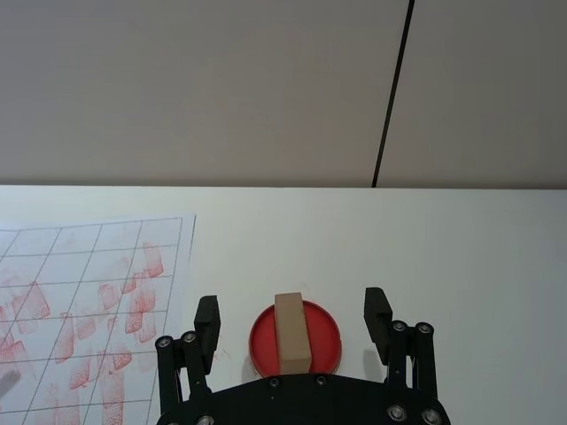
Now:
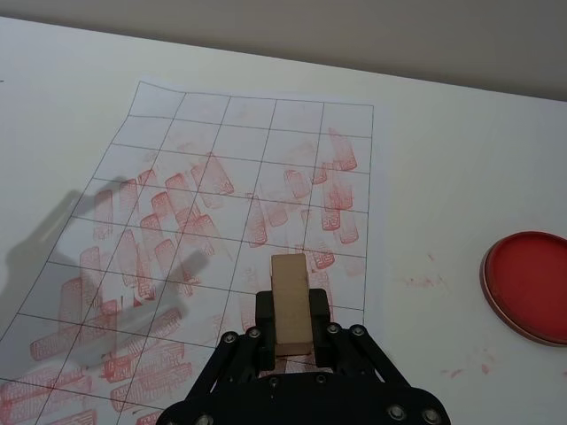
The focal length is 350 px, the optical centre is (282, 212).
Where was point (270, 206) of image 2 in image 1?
[81, 321]
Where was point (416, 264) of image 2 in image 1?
hidden
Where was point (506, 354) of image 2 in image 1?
hidden
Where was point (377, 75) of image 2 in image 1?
[189, 191]
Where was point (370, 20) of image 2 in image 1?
[170, 154]
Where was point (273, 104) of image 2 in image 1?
[98, 229]
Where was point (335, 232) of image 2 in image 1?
[136, 333]
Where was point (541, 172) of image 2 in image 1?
[311, 249]
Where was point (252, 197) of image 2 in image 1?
[66, 316]
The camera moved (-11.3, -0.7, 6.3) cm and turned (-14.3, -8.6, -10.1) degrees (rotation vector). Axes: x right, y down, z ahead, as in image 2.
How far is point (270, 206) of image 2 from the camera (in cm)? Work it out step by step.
Same point in image 1: (81, 321)
Lens distortion: small
Without the rotation = (81, 321) rotated by (14.3, 8.6, 10.1) degrees = (144, 198)
Disparity in x = 144 − 270 = -126 px
Pixels from centre = 144 − 282 = -138 px
Depth = (focal length × move right − pixels from centre × move ahead) ÷ disparity = (350 × (-11.3) − (-138) × 6.3) ÷ (-126) = (-3955 − (-869.4)) ÷ (-126) = -3085.6 ÷ (-126) = 24.5 cm
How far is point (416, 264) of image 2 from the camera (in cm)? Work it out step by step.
Same point in image 1: hidden, so can't triangulate
Depth by eye ≈ 21.9 cm
